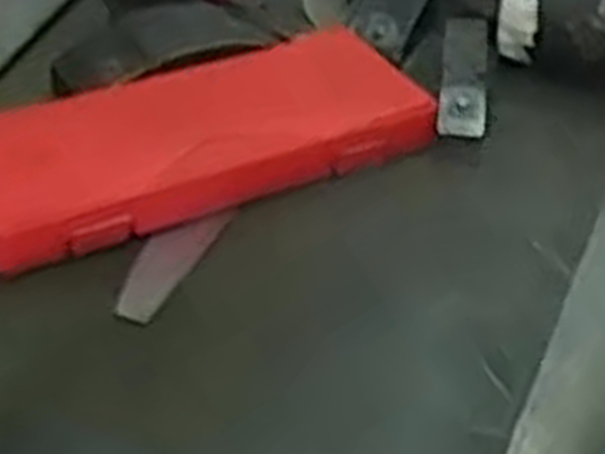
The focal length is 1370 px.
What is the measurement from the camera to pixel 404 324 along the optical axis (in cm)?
66.2

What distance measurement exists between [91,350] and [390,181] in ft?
0.685

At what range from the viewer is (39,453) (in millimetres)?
549

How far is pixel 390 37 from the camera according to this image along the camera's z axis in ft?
2.785

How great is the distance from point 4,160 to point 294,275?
0.505 feet

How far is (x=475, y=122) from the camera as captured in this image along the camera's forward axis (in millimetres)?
775

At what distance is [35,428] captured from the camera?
21.95 inches

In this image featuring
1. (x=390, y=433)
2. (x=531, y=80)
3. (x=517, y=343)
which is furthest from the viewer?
(x=531, y=80)

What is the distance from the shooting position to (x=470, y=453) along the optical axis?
0.581 meters

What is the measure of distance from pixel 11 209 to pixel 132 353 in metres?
0.101

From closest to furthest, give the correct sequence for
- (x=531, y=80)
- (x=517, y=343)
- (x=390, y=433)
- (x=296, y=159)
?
(x=390, y=433), (x=517, y=343), (x=296, y=159), (x=531, y=80)

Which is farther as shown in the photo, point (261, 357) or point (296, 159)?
point (296, 159)

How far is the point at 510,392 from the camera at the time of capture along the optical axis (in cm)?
60.6

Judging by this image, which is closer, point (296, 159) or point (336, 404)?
point (336, 404)

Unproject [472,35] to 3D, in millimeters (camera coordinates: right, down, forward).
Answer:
(106, -119, 852)

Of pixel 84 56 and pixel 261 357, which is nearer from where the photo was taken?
pixel 261 357

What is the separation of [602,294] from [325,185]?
0.529 ft

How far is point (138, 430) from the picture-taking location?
0.576 meters

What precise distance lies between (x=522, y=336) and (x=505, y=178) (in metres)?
0.133

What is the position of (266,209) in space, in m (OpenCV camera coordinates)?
(-0.018, -0.009, 0.719)

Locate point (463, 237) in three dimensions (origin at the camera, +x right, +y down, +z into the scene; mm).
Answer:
(85, 5, 725)

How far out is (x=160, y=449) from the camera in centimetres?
56.9

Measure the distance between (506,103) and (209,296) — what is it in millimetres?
238
